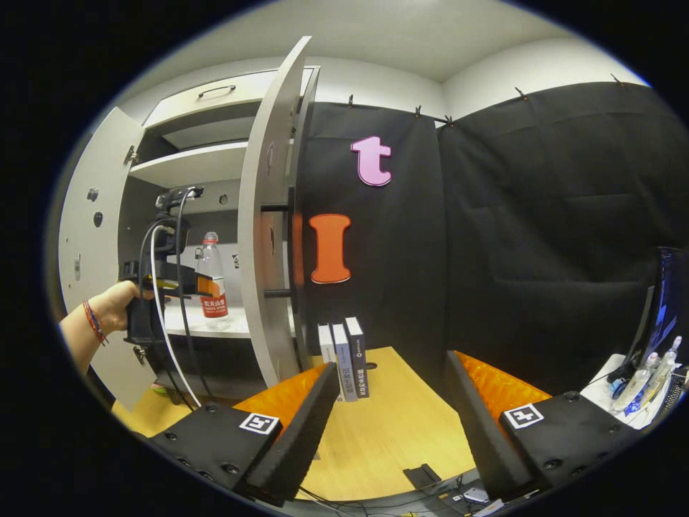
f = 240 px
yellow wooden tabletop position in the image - (x=384, y=424)
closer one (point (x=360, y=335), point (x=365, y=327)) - point (x=360, y=335)
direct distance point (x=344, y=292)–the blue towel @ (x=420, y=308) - no blue towel in this image
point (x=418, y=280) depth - 101.4 cm
